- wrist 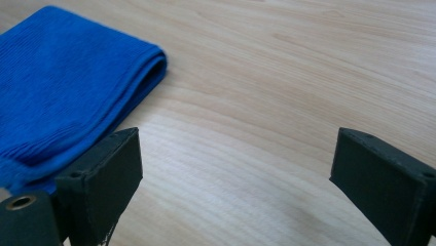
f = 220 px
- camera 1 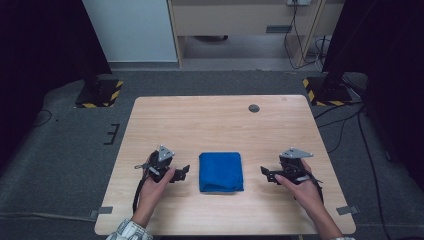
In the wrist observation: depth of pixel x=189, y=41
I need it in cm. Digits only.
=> 22
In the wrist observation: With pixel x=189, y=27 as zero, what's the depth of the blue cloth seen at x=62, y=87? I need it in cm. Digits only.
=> -6
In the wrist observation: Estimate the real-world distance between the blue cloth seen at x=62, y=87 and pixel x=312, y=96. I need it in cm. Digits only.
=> 19
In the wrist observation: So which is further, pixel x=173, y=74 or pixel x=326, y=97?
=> pixel x=173, y=74
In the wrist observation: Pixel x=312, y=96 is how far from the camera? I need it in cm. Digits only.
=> 17
